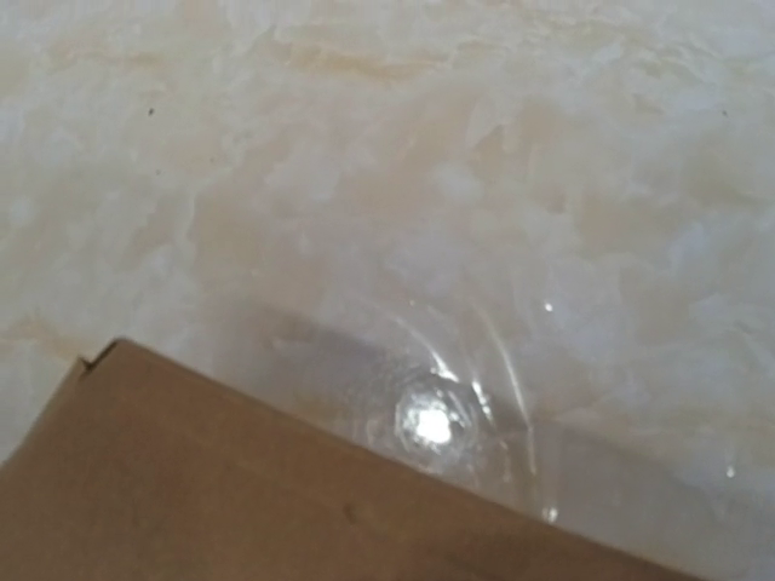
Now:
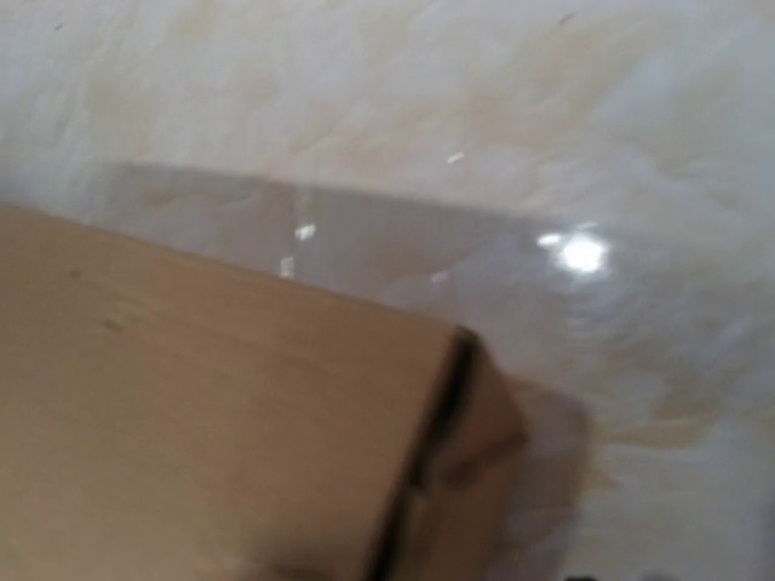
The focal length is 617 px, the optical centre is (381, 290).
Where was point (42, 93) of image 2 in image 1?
[115, 189]
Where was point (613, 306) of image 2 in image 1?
out of view
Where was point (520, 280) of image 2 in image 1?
out of view
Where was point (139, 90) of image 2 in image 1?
[296, 250]
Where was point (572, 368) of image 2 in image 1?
out of view
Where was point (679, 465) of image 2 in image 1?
out of view
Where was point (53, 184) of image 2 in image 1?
[124, 323]
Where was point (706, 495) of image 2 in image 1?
out of view
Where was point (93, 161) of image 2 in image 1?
[205, 318]
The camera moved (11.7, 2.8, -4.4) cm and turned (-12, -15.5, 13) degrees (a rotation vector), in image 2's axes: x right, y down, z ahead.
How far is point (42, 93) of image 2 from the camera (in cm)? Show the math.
In image 1: (115, 189)
Lens distortion: too large to triangulate
Depth by eye ~ 27.6 cm
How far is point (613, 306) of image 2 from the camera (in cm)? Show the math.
In image 1: out of view, so can't triangulate
Depth by eye ~ 13.8 cm
